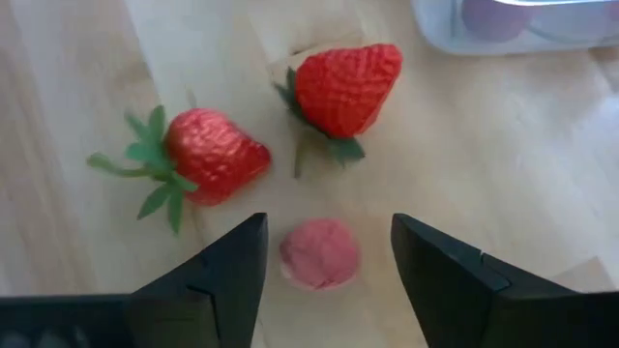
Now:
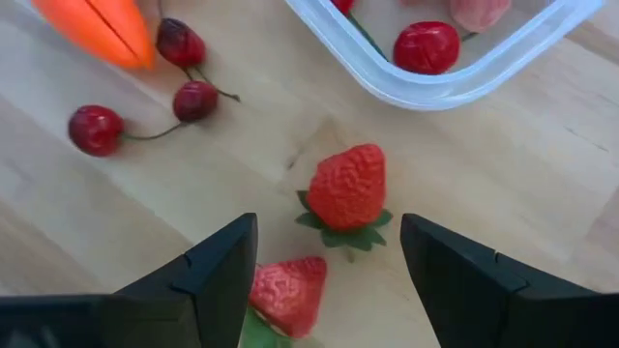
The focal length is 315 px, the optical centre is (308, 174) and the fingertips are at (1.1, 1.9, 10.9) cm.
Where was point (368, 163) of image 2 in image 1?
[384, 61]
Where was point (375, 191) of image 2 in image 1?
[376, 99]
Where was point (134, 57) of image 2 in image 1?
out of view
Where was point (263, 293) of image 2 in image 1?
[190, 124]
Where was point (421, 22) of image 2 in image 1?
out of view
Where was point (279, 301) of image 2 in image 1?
[201, 138]
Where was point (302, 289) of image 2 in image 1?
[233, 148]
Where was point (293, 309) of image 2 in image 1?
[211, 156]
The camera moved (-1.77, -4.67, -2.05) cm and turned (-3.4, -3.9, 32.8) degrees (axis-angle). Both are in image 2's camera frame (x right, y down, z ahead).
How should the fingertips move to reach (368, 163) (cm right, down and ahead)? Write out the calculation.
Match in image 1: (384, 61)
Lens distortion: small
Corrected for the turn = (384, 61) rotated by (3.4, 3.9, -32.8) degrees = (326, 9)
Parallax in y = 9 − 163 = -154 px
Pixels from centre = 9 − 174 = -165 px
Depth = (focal length × move down − pixels from centre × move ahead) ÷ parallax = (315 × (-4.67) − (-165) × (-2.05)) ÷ (-154) = (-1471.05 − 338.25) ÷ (-154) = -1809.3 ÷ (-154) = 11.7 cm
Right of the camera = (x − centre x) × depth ÷ focal length = (368 − 308) × 11.7 ÷ 315 = 2.2 cm
Down from the camera = (y − centre y) × depth ÷ focal length = (163 − 174) × 11.7 ÷ 315 = -0.4 cm
From the fingertips = (right, down, depth) − fingertips = (2.2, -0.4, 11.7) − (1.1, 1.9, 10.9) = (1.1, -2.3, 0.8) cm
Between the fingers? no
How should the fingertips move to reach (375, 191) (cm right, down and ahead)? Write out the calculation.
Match in image 1: (376, 99)
Lens distortion: small
Corrected for the turn = (376, 99) rotated by (3.4, 3.9, -32.8) degrees = (340, 47)
Parallax in y = 47 − 191 = -144 px
Pixels from centre = 47 − 174 = -127 px
Depth = (focal length × move down − pixels from centre × move ahead) ÷ parallax = (315 × (-4.67) − (-127) × (-2.05)) ÷ (-144) = (-1471.05 − 260.35) ÷ (-144) = -1731.4 ÷ (-144) = 12.0 cm
Right of the camera = (x − centre x) × depth ÷ focal length = (375 − 308) × 12.0 ÷ 315 = 2.6 cm
Down from the camera = (y − centre y) × depth ÷ focal length = (191 − 174) × 12.0 ÷ 315 = 0.6 cm
From the fingertips = (right, down, depth) − fingertips = (2.6, 0.6, 12.0) − (1.1, 1.9, 10.9) = (1.5, -1.3, 1.1) cm
Between the fingers? maybe
